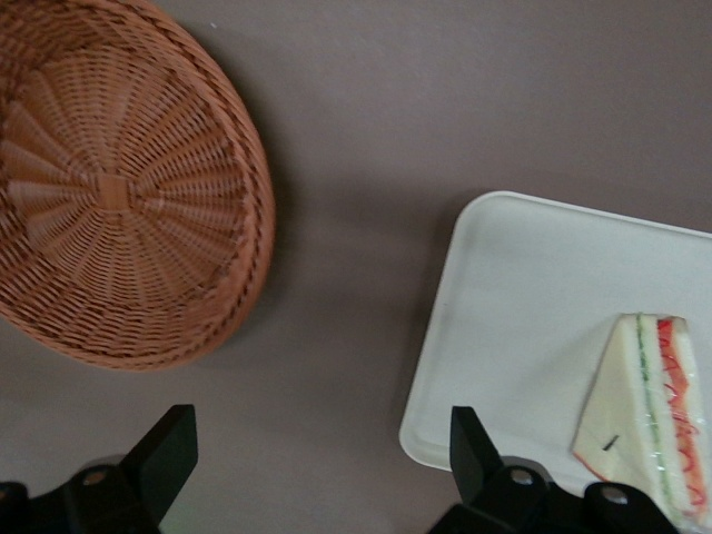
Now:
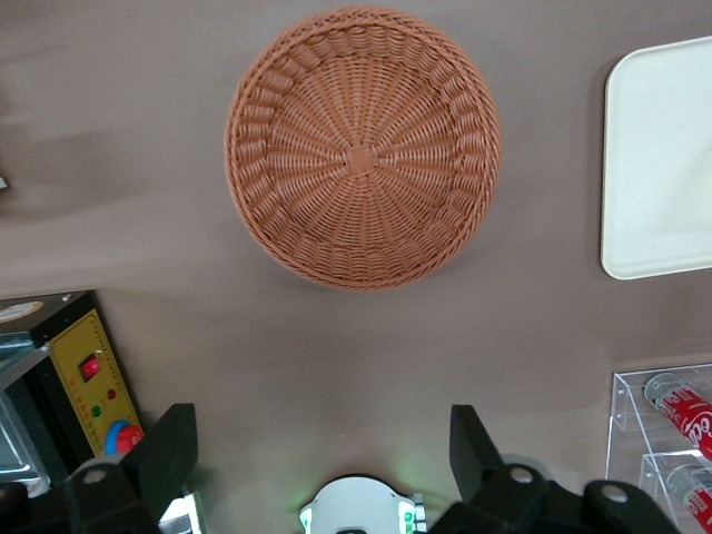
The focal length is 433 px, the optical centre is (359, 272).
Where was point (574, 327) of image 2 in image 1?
[354, 488]
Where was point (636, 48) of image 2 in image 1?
[508, 188]
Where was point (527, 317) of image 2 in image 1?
[300, 456]
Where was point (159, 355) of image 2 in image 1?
out of view
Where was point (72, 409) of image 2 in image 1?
out of view
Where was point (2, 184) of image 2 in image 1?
out of view
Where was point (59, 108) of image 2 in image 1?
out of view
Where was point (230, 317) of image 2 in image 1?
out of view
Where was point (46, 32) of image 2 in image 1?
out of view
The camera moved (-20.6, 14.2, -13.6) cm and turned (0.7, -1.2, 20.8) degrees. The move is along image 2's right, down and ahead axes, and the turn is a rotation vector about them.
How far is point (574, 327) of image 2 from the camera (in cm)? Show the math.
Match in image 1: (354, 488)
Lens distortion: small
Corrected for the turn = (354, 488) rotated by (-0.7, 1.2, -20.8) degrees = (441, 481)
Disparity in y = 481 − 327 = 154 px
Pixels from centre = 481 − 272 = 209 px
Depth = (focal length × move down − pixels from centre × move ahead) ÷ disparity = (433 × 14.2 − 209 × (-13.6)) ÷ 154 = (6148.6 − (-2842.4)) ÷ 154 = 8991 ÷ 154 = 58.4 cm
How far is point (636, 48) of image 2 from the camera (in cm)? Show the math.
Match in image 1: (508, 188)
Lens distortion: small
Corrected for the turn = (508, 188) rotated by (-0.7, 1.2, -20.8) degrees = (479, 144)
Disparity in x = 479 − 636 = -157 px
Pixels from centre = 479 − 359 = 120 px
Depth = (focal length × move right − pixels from centre × move ahead) ÷ disparity = (433 × (-20.6) − 120 × (-13.6)) ÷ (-157) = (-8919.8 − (-1632)) ÷ (-157) = -7287.8 ÷ (-157) = 46.4 cm
